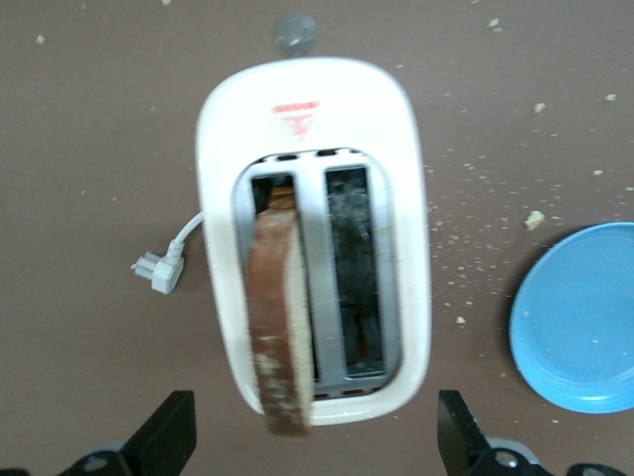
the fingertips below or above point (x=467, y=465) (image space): above
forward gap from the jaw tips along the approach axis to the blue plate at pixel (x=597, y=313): 0.25 meters
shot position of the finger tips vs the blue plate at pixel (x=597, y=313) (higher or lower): lower
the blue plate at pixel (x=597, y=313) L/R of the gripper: right
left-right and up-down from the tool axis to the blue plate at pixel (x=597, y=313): right: 0.27 meters, down: 0.03 meters
